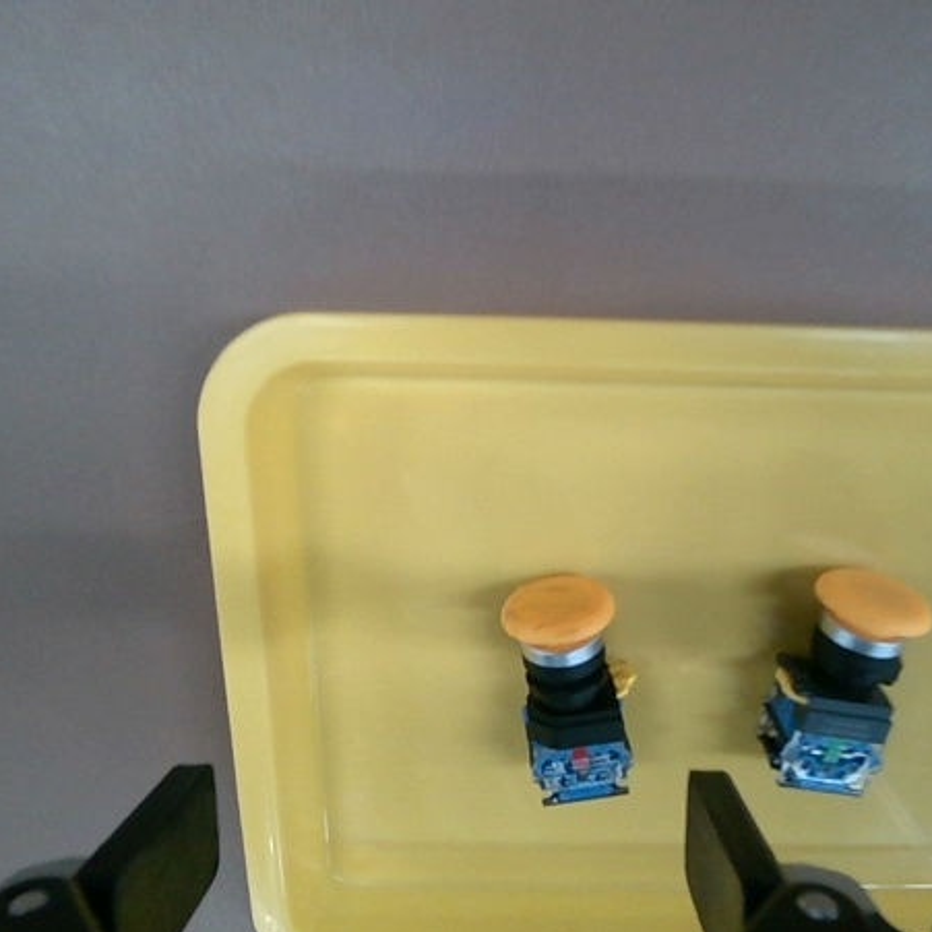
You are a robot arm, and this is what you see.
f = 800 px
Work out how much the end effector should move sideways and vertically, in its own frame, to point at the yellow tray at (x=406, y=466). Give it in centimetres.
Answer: 2.5 cm left; 5.7 cm up
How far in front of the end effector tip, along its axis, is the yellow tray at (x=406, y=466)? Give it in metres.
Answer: 0.123 m
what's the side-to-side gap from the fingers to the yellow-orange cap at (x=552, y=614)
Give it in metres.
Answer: 0.025 m right
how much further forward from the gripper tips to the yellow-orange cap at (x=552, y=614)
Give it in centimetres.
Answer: 11.1 cm
